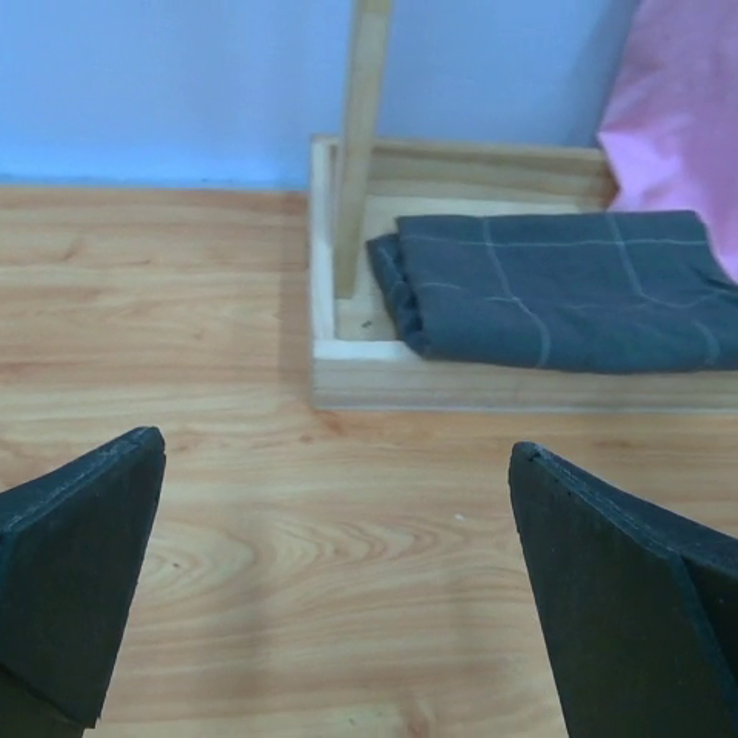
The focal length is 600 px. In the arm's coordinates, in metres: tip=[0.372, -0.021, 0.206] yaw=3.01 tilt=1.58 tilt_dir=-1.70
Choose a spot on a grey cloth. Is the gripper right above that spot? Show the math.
Grey cloth: at (600, 292)
Where the gripper would land: (310, 662)
Error right in the picture ≈ 0.182 m
Error up in the picture ≈ 0.224 m
Picture right, in the arm's axes = (cos(yaw), sin(yaw)) = (cos(3.01), sin(3.01)) = (-0.991, 0.131)
Picture up, in the arm's axes = (-sin(yaw), cos(yaw)) = (-0.131, -0.991)
Move = error right × picture right + error up × picture up = 0.182 × (-0.991, 0.131) + 0.224 × (-0.131, -0.991) = (-0.210, -0.198) m
New position = tip + move = (0.372, -0.021) + (-0.210, -0.198) = (0.162, -0.219) m
Distance to move = √((-0.210)² + (-0.198)²) = 0.289 m
Lined up (within 0.02 m)? 0.289 ≥ 0.02, so no
